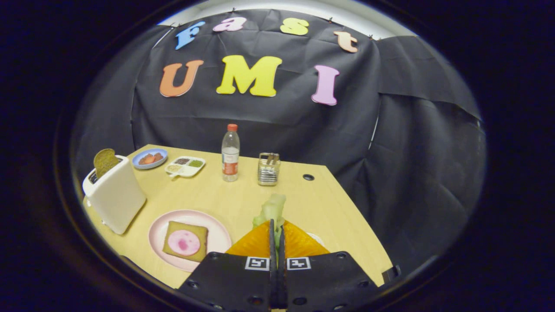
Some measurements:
**Of the surface at (365,82) and the surface at (163,170), which is a longer way from the camera?**
surface at (365,82)

**How much distance separates the camera from the wooden table at pixel (226,195) (cm)? Leave out the unit.**
43.0

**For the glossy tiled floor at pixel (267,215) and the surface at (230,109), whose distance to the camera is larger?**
No glossy tiled floor in view.

**At which pixel can you see a white divided dish, and how far away, in cm?**
(185,166), 49.9 centimetres

**Find the distance between the surface at (268,146) and the camera. In cm, please. Leave out the unit.**
86.1

